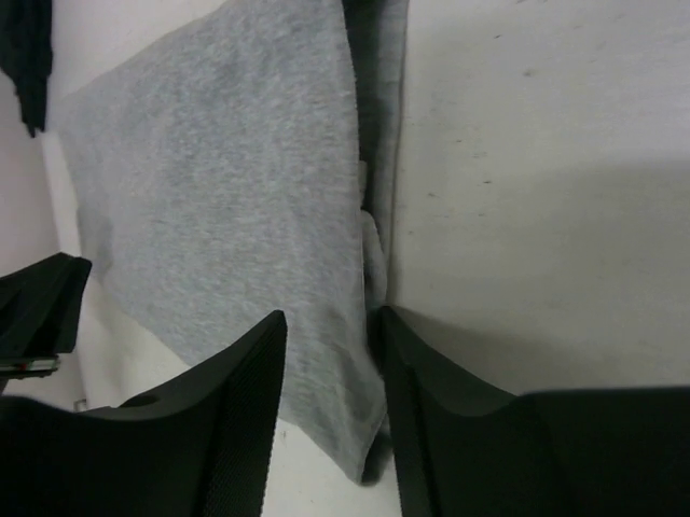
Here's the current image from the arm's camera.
Q1. What's the range from the camera to the garment at (216, 184)?
A1. It's about 20.9 centimeters away.

Q2. Not the pixel distance, the real one: how far is the garment at (216, 184) from the point at (353, 477)?
A2. Around 14.7 centimeters.

Q3. Quick one: the point at (295, 354) nearer the lens than the point at (522, 176)? True or false?
A3. False

Q4. distance camera the point at (325, 145)
A4. It's about 14.5 centimeters away.

Q5. In this picture, how far from the camera is the point at (105, 72)?
A5. Looks like 33.0 centimeters.

Q6. Report the point-to-point distance between the point at (611, 199) and the point at (105, 72).
A6. Estimated: 36.9 centimeters.

